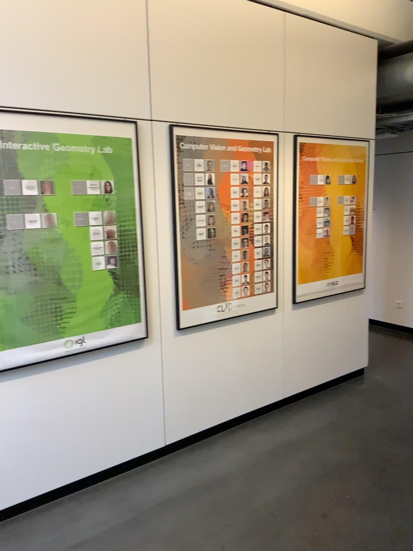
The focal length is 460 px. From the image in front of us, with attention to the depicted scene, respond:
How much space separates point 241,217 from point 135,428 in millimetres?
1564

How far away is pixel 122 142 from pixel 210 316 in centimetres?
128

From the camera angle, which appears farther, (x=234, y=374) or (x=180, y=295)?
(x=234, y=374)

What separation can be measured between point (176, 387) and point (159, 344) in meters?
0.35

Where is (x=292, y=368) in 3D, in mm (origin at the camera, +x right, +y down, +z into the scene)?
(710, 805, 3746)

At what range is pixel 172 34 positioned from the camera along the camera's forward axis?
9.04ft

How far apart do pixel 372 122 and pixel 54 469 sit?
3.63 m

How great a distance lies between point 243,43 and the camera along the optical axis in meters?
3.09

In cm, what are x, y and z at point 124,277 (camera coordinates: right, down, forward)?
(-48, 5, 270)

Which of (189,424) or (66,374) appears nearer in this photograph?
(66,374)

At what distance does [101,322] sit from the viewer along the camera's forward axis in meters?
2.65

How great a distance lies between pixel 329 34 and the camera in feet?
11.7

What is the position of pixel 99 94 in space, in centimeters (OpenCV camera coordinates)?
(-58, -95, 250)

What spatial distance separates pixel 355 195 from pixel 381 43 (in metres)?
1.46

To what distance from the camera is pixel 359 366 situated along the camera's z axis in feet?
14.1

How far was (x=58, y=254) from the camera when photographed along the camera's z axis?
2.45 meters

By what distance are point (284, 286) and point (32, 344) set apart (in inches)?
76.1

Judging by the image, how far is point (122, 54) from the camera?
8.41 feet

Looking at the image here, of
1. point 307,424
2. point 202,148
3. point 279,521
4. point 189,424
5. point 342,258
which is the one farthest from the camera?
point 342,258

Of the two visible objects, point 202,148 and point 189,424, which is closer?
point 202,148

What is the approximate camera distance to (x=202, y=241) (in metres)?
3.02

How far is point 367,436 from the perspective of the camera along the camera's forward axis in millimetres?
3207

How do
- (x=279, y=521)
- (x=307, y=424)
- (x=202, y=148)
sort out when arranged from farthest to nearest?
(x=307, y=424)
(x=202, y=148)
(x=279, y=521)
